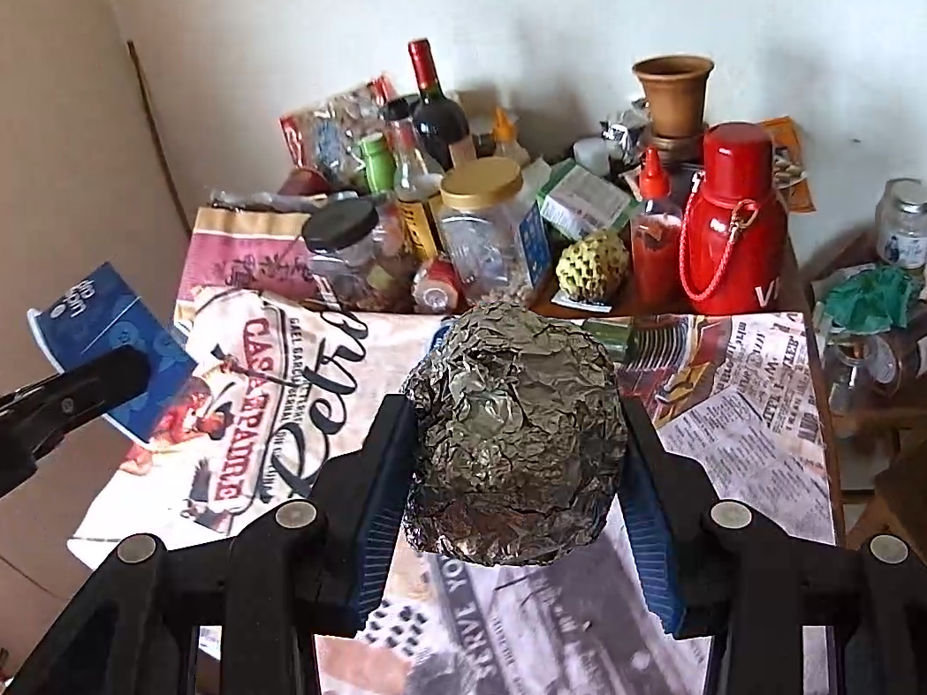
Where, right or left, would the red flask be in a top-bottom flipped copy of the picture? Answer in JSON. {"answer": "right"}
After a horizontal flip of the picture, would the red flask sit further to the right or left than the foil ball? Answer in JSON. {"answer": "left"}
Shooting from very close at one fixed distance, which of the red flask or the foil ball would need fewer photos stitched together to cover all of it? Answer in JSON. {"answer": "the foil ball"}
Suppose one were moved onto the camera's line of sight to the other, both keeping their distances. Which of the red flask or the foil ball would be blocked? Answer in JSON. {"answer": "the red flask"}
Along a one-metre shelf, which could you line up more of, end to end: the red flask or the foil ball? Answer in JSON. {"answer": "the foil ball"}
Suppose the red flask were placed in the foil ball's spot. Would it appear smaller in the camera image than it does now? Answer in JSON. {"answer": "no"}
